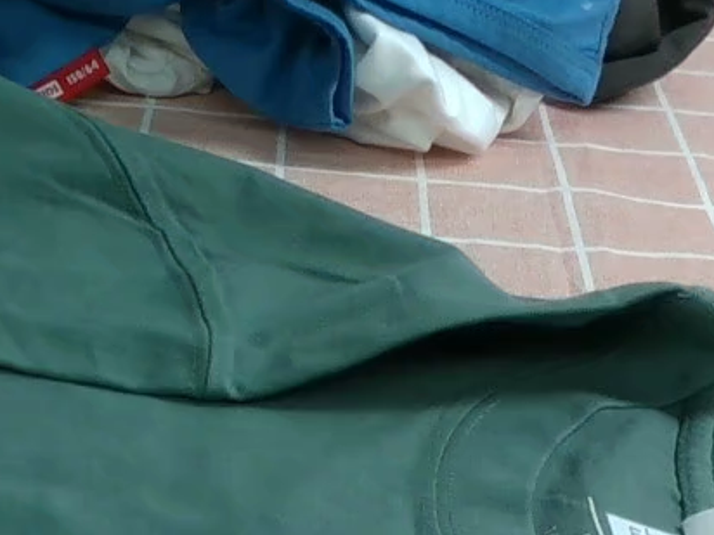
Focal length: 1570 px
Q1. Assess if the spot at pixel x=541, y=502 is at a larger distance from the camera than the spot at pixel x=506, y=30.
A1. No.

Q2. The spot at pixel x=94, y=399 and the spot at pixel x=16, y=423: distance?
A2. It comes to 0.022 m.

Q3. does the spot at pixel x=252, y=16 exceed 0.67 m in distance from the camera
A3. No.

